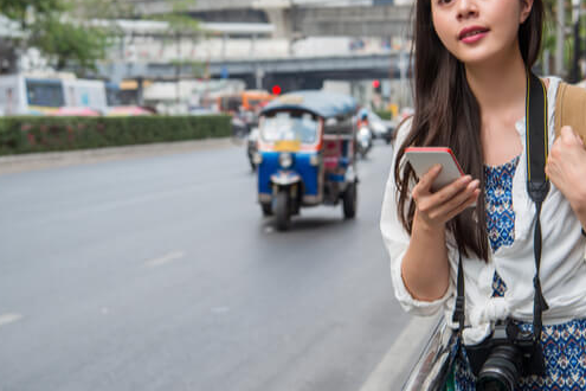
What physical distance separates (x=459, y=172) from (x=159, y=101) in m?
78.8

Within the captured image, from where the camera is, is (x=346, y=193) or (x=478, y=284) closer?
(x=478, y=284)

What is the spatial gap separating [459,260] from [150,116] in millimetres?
33663

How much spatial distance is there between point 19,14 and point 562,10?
21638mm

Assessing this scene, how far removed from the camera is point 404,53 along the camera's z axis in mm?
75234

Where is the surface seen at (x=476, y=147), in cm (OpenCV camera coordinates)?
(41, -11, 201)

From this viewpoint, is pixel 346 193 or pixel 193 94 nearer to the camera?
pixel 346 193

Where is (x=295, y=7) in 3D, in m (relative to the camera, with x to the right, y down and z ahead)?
(0.18, -14.09, 67.37)

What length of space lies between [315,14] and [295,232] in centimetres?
5767

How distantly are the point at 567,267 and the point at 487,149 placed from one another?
317mm

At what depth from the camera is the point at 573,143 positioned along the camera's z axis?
1.81 meters

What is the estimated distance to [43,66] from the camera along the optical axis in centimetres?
4926

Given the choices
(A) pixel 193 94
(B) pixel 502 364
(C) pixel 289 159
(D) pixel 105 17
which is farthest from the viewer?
(A) pixel 193 94

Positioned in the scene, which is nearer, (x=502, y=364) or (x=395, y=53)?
(x=502, y=364)

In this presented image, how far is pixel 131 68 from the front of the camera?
7821 centimetres

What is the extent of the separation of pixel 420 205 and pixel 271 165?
10297 millimetres

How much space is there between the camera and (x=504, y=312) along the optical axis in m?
1.96

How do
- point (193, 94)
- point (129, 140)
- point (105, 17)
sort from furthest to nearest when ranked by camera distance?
point (193, 94) > point (105, 17) > point (129, 140)

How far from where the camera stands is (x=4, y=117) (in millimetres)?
25024

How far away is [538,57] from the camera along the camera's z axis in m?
2.11

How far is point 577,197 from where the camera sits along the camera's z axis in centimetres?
178

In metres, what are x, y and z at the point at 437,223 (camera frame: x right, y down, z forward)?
(0.30, 0.06, 1.89)

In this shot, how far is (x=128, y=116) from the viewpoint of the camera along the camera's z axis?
1309 inches
